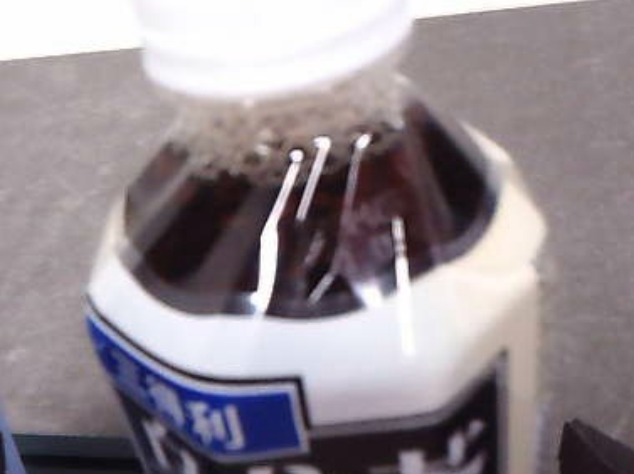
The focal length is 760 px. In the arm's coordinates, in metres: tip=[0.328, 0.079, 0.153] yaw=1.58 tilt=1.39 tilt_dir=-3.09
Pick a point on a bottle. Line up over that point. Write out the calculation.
Bottle: at (318, 372)
Where the gripper would land: (286, 448)
Error right in the image: about 0.012 m
Error up in the image: about -0.027 m, after correcting for the viewing angle (in raw pixels, the point is above the landing spot)
Image right, in the arm's axes = (cos(yaw), sin(yaw)) = (cos(1.58), sin(1.58)) = (-0.009, 1.000)
Image up, in the arm's axes = (-sin(yaw), cos(yaw)) = (-1.000, -0.009)
Move = error right * image right + error up * image up = 0.012 * (-0.009, 1.000) + (-0.027) * (-1.000, -0.009) = (0.027, 0.012) m
Target = tip + move = (0.328, 0.079) + (0.027, 0.012) = (0.355, 0.091) m
Distance to move = sqrt(0.027^2 + 0.012^2) = 0.030 m
Already lined up (within 0.02 m)? 0.030 >= 0.02, so no
